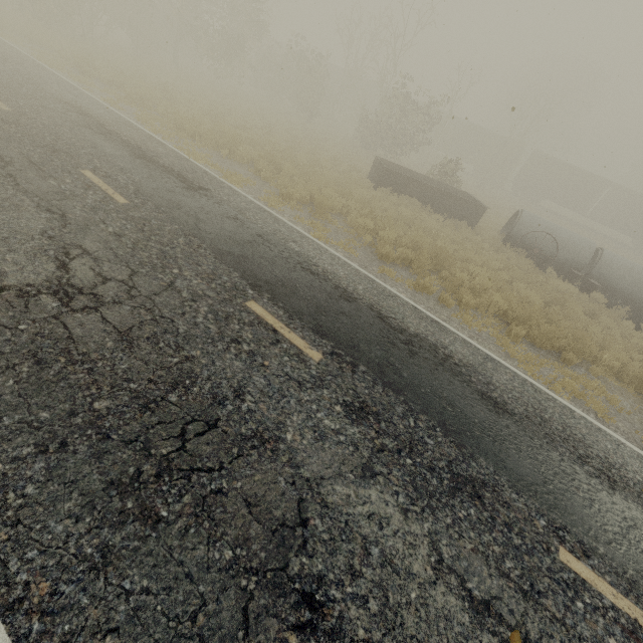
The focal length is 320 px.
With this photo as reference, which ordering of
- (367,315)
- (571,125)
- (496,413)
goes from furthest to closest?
(571,125)
(367,315)
(496,413)

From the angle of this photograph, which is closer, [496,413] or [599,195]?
[496,413]

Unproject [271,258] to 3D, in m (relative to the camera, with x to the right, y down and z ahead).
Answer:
(-1.01, -1.28, 6.55)

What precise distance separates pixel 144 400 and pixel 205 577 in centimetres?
172

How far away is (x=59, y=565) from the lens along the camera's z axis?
2242 mm

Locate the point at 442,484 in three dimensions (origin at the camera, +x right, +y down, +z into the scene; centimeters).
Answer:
(139, 188, 370)

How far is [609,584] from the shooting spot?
344cm

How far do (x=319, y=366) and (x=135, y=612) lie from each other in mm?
2981

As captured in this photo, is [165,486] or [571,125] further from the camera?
[571,125]

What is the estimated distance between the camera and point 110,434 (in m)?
2.97

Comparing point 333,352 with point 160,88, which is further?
point 160,88

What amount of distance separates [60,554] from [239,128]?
16306 millimetres

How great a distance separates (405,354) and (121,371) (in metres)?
4.15

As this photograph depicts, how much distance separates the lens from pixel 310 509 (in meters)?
3.02

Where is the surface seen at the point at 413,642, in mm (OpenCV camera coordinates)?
(720, 2516, 2520)

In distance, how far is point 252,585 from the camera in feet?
8.13

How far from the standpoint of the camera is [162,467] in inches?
114

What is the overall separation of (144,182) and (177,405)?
6.13 m

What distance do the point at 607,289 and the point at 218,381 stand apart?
18.1m

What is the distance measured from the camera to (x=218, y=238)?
642 cm

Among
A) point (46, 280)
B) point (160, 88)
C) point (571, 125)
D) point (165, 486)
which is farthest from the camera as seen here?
point (571, 125)

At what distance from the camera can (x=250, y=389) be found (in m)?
3.84
